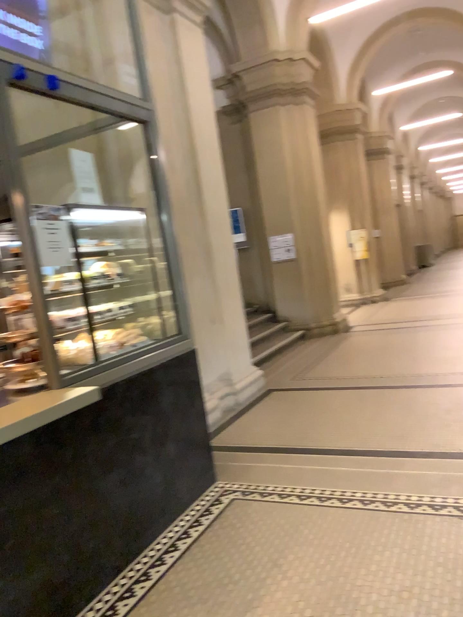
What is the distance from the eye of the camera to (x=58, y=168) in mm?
4016

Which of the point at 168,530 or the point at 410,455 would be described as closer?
the point at 168,530

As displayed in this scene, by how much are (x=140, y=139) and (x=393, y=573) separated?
11.5 ft

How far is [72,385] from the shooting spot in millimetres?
2424

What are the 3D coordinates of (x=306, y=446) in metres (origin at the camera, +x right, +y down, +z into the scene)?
(0.55, 1.04, 3.83)

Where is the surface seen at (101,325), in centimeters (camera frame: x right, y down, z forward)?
(-83, 12, 325)

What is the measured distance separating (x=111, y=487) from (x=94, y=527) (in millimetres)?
207

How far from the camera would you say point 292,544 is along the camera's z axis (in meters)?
2.58

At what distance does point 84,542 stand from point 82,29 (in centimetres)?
369

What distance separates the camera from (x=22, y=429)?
1940 millimetres

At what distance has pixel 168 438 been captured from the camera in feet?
10.2

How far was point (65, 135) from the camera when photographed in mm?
3594

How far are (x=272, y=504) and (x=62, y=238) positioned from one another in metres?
1.91

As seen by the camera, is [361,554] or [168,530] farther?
[168,530]

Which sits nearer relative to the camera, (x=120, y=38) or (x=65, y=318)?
(x=65, y=318)

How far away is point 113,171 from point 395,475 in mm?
3054

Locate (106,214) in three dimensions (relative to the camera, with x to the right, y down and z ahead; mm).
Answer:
(-726, -530, 2959)

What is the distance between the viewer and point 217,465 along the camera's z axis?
3719 millimetres

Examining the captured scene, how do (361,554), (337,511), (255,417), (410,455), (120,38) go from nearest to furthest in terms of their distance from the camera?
(361,554) < (337,511) < (410,455) < (120,38) < (255,417)

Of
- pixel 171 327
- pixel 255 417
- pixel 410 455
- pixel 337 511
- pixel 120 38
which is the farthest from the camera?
pixel 255 417

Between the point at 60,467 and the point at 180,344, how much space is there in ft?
3.94

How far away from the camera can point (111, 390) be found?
2.66 m

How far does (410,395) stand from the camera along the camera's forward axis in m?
4.61
